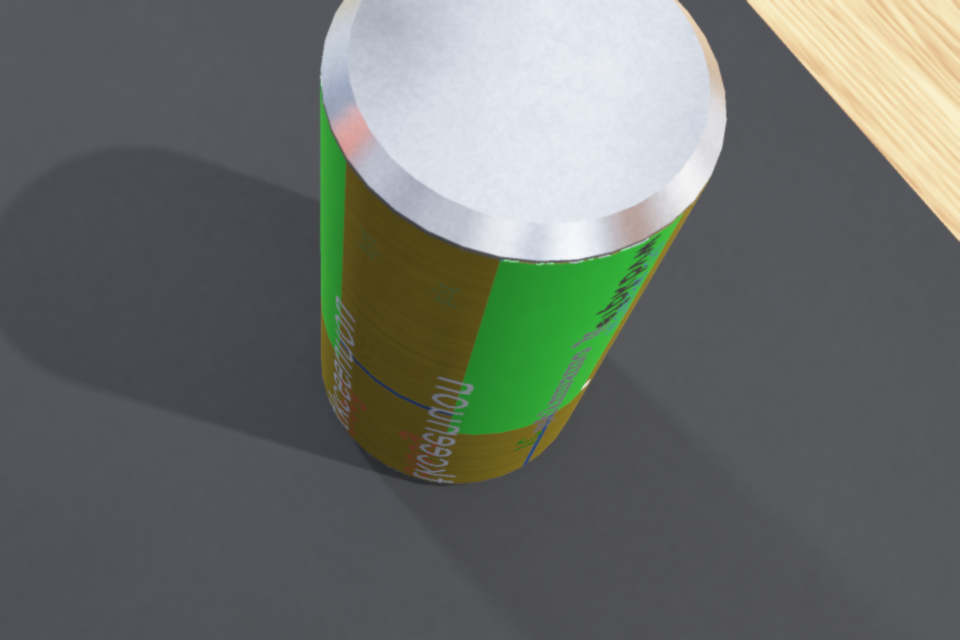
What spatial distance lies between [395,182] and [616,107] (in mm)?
37

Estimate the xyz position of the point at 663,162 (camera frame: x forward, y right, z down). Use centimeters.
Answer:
(16.7, 2.8, -2.4)

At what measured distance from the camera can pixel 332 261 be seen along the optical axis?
202mm

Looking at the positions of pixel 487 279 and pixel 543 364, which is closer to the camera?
pixel 487 279

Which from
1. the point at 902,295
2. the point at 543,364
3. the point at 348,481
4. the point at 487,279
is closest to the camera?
the point at 487,279

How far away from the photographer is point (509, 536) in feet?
0.865

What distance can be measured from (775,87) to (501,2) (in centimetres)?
18.2

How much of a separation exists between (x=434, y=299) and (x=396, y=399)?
50 millimetres

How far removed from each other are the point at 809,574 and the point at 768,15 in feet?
3.486

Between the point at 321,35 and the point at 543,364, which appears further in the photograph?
the point at 321,35

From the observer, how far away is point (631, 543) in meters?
0.267

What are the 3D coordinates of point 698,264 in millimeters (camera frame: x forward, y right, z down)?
(304, 61, -15)

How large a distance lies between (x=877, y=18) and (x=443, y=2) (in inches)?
47.15

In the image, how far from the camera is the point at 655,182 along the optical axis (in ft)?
0.542

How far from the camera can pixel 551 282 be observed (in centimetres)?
16.8

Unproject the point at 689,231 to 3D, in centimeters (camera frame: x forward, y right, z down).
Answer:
(30.8, 5.9, -2.5)

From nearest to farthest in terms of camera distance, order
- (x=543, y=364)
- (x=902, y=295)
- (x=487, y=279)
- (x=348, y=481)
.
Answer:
(x=487, y=279) < (x=543, y=364) < (x=348, y=481) < (x=902, y=295)

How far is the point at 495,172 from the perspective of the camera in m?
0.162

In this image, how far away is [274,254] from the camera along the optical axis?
0.945 ft

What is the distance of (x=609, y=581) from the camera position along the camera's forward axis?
0.860 ft

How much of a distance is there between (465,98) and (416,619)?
0.442ft

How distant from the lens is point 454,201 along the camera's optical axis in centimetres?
15.9
